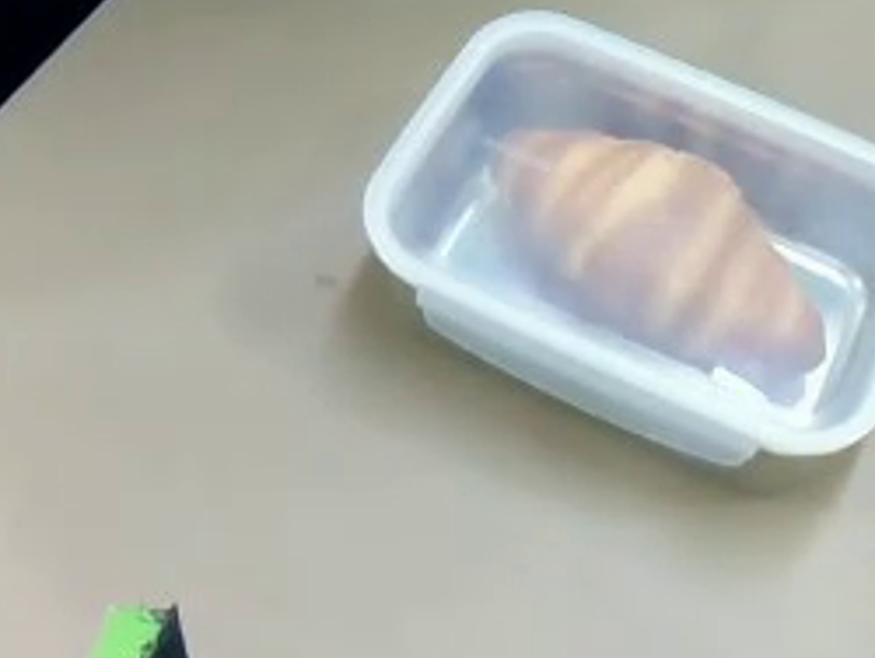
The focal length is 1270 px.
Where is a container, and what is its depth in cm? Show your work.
Position in the image: (848, 211)
Edges: (582, 406), (720, 81)
Apparent span = sqrt((720 - 582)**2 + (406 - 81)**2) = 353 px
Actual span ~ 13.3 cm
Distance = focal length * actual span / apparent span = 1270 * 13.3 / 353 = 47.8 cm
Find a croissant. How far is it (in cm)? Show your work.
Position in the image: (638, 229)
Edges: (499, 179), (812, 309)
Apparent span = sqrt((812 - 499)**2 + (309 - 179)**2) = 339 px
Actual span ~ 13.2 cm
Distance = focal length * actual span / apparent span = 1270 * 13.2 / 339 = 49.5 cm
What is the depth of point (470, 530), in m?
0.430
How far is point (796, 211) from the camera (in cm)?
48.6
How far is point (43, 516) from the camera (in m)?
0.418
